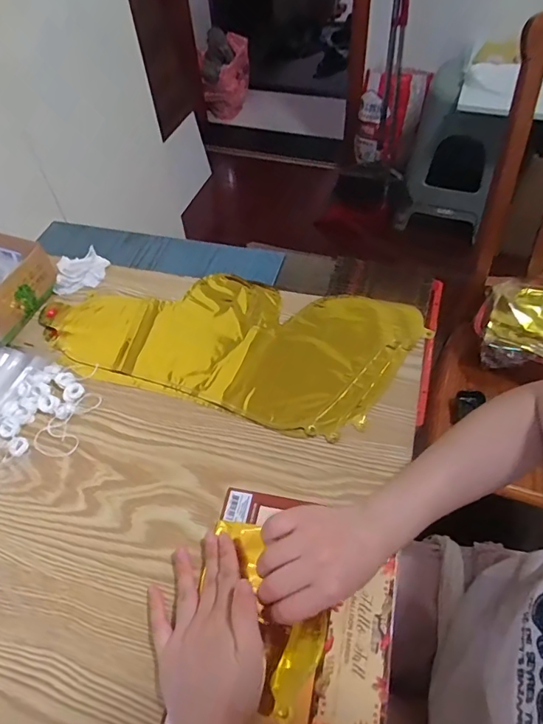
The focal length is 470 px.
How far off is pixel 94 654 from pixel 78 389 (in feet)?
0.895

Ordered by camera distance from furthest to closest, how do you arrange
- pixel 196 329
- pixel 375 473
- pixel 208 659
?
1. pixel 196 329
2. pixel 375 473
3. pixel 208 659

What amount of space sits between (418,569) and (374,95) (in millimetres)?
2069

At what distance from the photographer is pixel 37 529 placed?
1.498 feet

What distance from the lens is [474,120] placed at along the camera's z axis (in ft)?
5.672

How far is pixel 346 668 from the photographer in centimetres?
37.1

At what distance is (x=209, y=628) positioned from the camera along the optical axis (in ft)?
1.194

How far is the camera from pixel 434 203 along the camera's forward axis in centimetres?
201.5

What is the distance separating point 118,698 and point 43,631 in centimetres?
8.7

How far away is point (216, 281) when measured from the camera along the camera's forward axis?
66.1 cm

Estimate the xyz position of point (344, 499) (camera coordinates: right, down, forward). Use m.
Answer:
(0.072, 0.134, 0.460)

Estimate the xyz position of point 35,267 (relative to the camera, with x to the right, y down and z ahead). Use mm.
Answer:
(-309, -124, 619)

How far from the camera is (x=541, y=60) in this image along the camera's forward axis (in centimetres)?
82.1

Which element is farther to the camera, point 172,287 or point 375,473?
point 172,287

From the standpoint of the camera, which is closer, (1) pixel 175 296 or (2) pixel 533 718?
(2) pixel 533 718

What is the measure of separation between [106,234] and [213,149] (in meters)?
2.057

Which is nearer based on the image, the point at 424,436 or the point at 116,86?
the point at 424,436

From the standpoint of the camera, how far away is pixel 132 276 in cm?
67.0

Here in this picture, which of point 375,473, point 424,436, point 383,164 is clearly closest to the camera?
point 375,473

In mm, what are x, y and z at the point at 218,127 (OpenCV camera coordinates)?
(-296, -1299, 2607)

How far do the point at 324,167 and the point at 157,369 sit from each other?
231.3cm

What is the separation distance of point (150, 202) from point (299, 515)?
1320 millimetres

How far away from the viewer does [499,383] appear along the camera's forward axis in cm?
97.9
